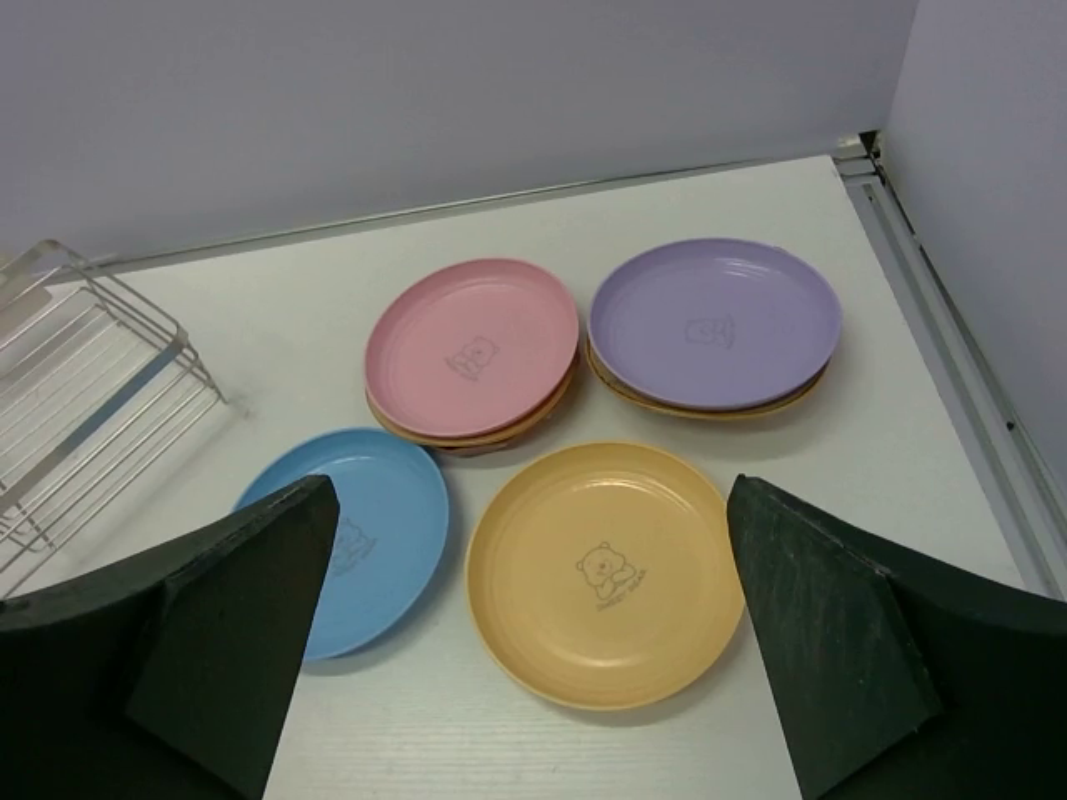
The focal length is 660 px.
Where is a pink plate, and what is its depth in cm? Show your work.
Pixel: (469, 350)
Opposite edges: (367, 348), (576, 348)
Apparent span = 576 - 367 = 209 px
Real span ≈ 19.4 cm
Distance = focal length * real span / apparent span = 660 * 19.4 / 209 = 61.3 cm
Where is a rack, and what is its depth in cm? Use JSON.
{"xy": [79, 337], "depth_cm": 76.9}
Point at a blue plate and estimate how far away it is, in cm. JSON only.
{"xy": [390, 490], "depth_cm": 55.2}
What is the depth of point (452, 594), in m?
0.493
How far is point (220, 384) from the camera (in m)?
0.679
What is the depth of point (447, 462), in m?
0.564
